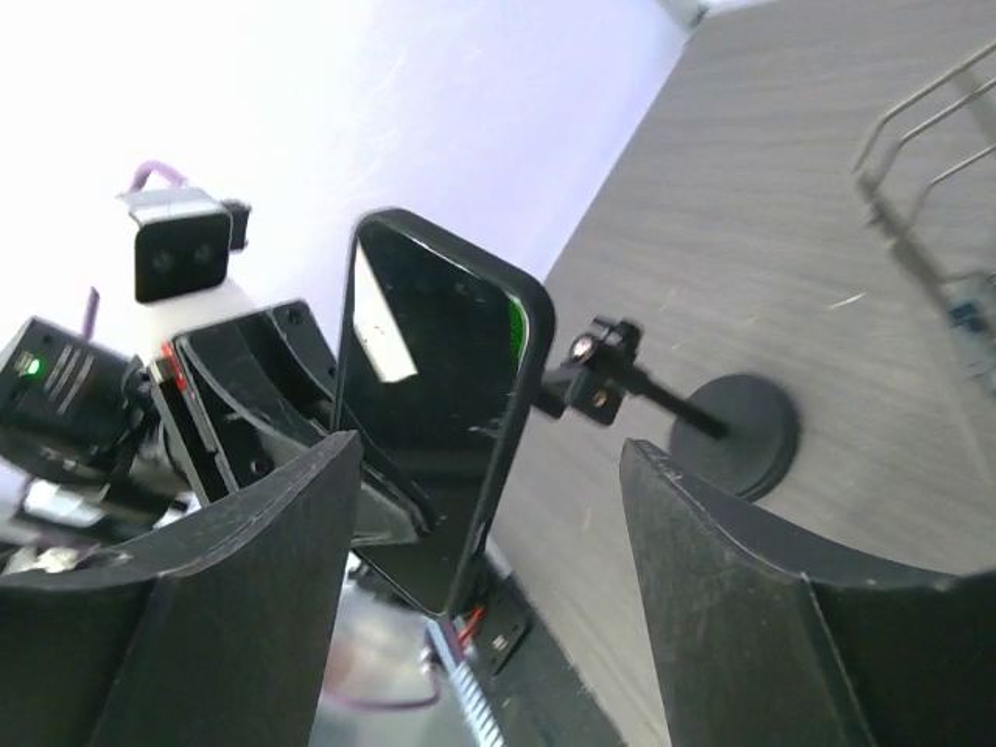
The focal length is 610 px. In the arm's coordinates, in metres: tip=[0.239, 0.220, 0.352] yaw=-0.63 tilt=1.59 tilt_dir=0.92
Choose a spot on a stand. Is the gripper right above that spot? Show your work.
Stand: at (735, 431)
Where the gripper would land: (960, 692)
Error right in the picture ≈ -0.068 m
Error up in the picture ≈ 0.195 m
Picture right, in the arm's axes = (cos(yaw), sin(yaw)) = (cos(-0.63), sin(-0.63)) = (0.808, -0.589)
Picture up, in the arm's axes = (-sin(yaw), cos(yaw)) = (0.589, 0.808)
Move = error right × picture right + error up × picture up = -0.068 × (0.808, -0.589) + 0.195 × (0.589, 0.808) = (0.060, 0.198) m
Goal = tip + move = (0.239, 0.220) + (0.060, 0.198) = (0.299, 0.418) m
Length of the move = √(0.060² + 0.198²) = 0.207 m
Lined up (within 0.02 m)? 0.207 ≥ 0.02, so no
